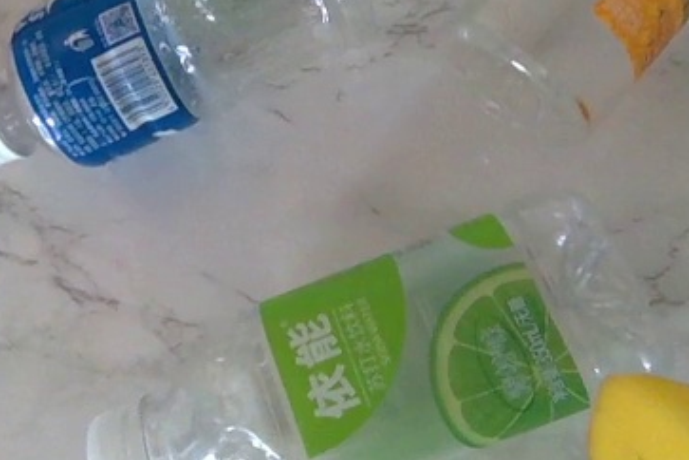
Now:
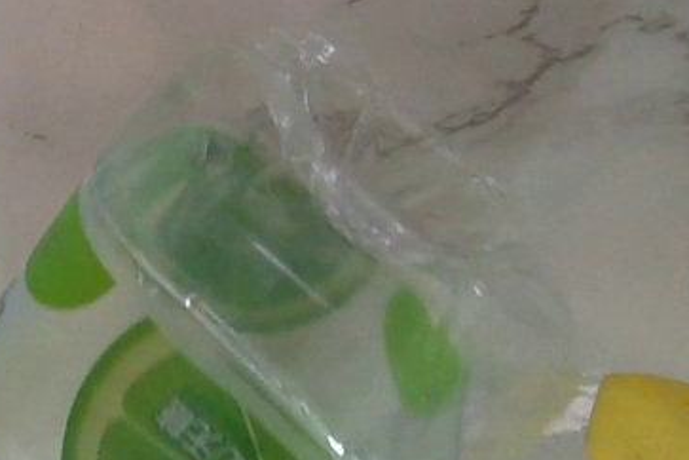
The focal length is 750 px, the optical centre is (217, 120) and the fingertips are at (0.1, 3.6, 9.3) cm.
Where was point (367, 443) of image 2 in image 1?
[597, 347]
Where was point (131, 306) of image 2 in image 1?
[517, 256]
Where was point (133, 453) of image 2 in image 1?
[487, 312]
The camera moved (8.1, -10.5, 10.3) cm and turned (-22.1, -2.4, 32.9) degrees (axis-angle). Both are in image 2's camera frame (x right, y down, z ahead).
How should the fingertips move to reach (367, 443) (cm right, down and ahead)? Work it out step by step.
In image 1: (597, 347)
Lens distortion: small
Without the rotation = (597, 347) rotated by (22.1, 2.4, -32.9) degrees = (625, -192)
Shift in y = -192 - 443 = -635 px
Pixels from centre = -192 - 120 = -312 px
Depth = (focal length × move down - pixels from centre × move ahead) / shift = (750 × (-10.5) - (-312) × 10.3) / (-635) = (-7875 - (-3213.6)) / (-635) = -4661.4 / (-635) = 7.3 cm
Right of the camera = (x - centre x) × depth / focal length = (367 - 217) × 7.3 / 750 = 1.5 cm
Down from the camera = (y - centre y) × depth / focal length = (443 - 120) × 7.3 / 750 = 3.1 cm
Offset = (right, down, depth) - fingertips = (1.5, 3.1, 7.3) - (0.1, 3.6, 9.3) = (1.4, -0.5, -2.0) cm
If I closed now, would that point be between the fingertips? maybe
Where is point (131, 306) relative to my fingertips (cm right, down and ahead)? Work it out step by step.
In image 1: (517, 256)
Lens distortion: small
Without the rotation = (517, 256) rotated by (22.1, 2.4, -32.9) degrees = (511, -231)
Shift in y = -231 - 306 = -537 px
Pixels from centre = -231 - 120 = -351 px
Depth = (focal length × move down - pixels from centre × move ahead) / shift = (750 × (-10.5) - (-351) × 10.3) / (-537) = (-7875 - (-3615.3)) / (-537) = -4259.7 / (-537) = 7.9 cm
Right of the camera = (x - centre x) × depth / focal length = (131 - 217) × 7.9 / 750 = -0.9 cm
Down from the camera = (y - centre y) × depth / focal length = (306 - 120) × 7.9 / 750 = 2.0 cm
Offset = (right, down, depth) - fingertips = (-0.9, 2.0, 7.9) - (0.1, 3.6, 9.3) = (-1.0, -1.6, -1.4) cm
If I closed now, would that point be between the fingertips? no
